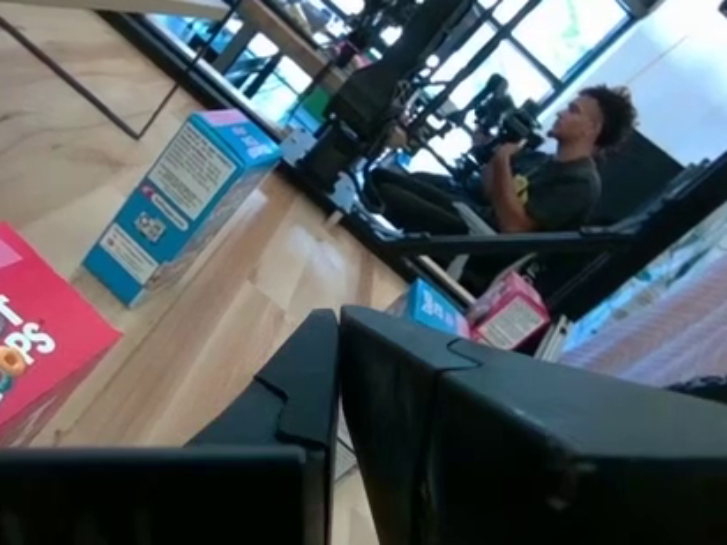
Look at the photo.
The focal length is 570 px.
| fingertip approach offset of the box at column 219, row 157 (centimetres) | 20.7 |
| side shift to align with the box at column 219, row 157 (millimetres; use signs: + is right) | -45 |
